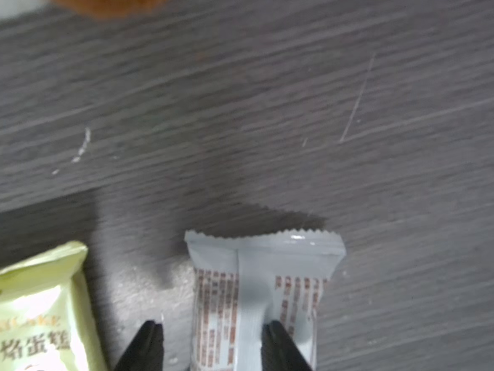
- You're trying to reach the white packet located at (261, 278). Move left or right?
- Right
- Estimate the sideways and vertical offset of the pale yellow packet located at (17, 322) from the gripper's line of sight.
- 2.7 in to the left, then 0.1 in up
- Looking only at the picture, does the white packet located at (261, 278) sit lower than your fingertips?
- No
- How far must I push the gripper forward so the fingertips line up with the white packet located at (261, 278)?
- 0.3 in
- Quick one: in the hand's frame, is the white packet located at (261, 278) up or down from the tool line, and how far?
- 0.6 in up
